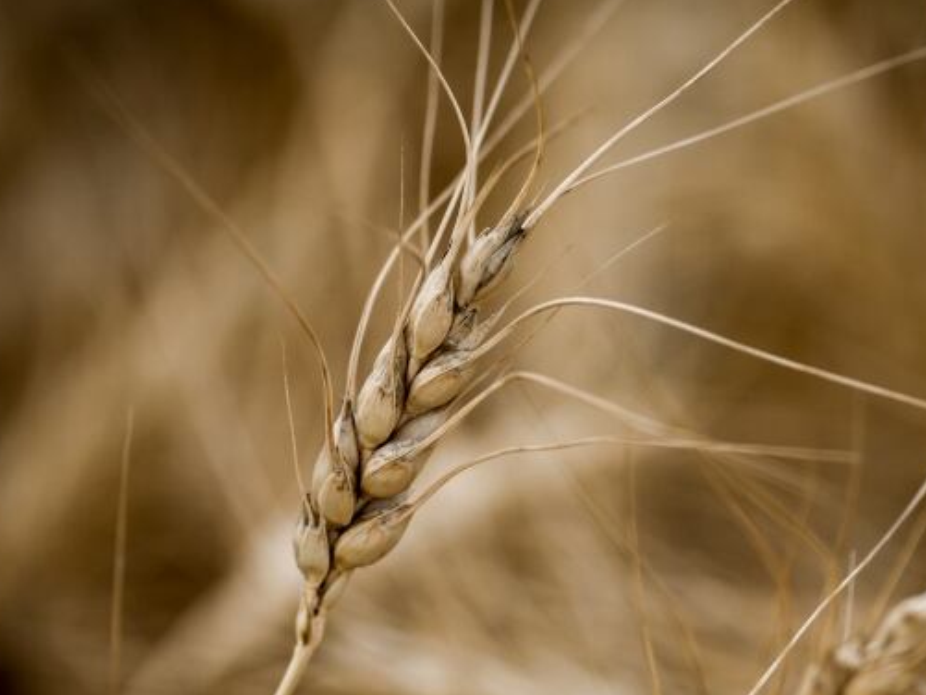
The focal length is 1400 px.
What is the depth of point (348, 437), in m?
0.138
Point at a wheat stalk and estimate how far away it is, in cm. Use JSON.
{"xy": [376, 472], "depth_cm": 13.6}
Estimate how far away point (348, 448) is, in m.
0.138
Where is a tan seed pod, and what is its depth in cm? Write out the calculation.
Location: (381, 396)
Endpoints: (366, 448), (398, 339)
Span in pixels = sqrt((398 - 366)^2 + (448 - 339)^2) = 114 px
Actual span: about 1.1 cm
Distance = focal length * actual span / span in pixels = 1400 * 1.1 / 114 = 13.5 cm
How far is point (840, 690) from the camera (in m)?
0.146
